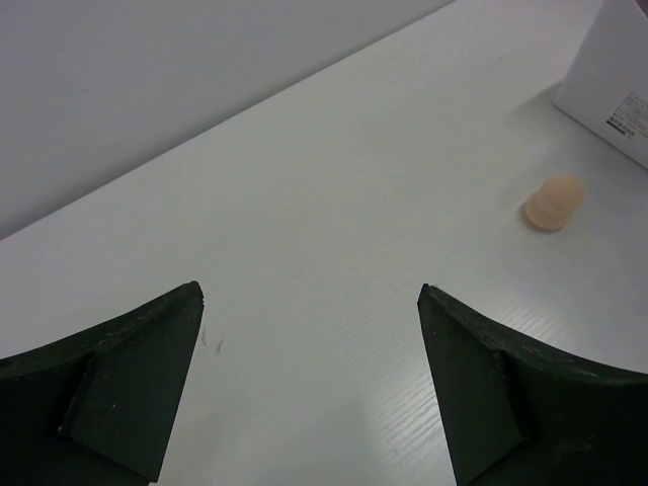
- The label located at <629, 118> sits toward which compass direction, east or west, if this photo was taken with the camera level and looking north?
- east
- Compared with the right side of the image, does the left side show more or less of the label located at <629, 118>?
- less
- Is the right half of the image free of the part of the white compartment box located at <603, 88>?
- no
